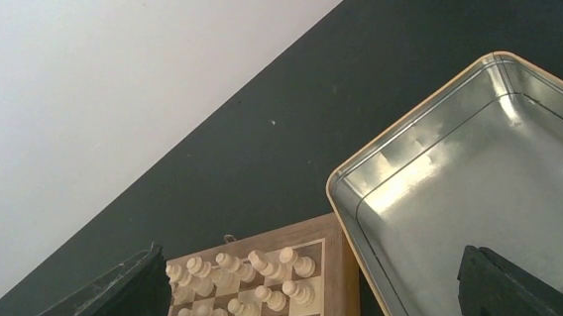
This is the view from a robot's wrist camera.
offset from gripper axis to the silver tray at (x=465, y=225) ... 12.0 centimeters right and 12.0 centimeters down
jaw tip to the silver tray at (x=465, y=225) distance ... 23.9 centimeters
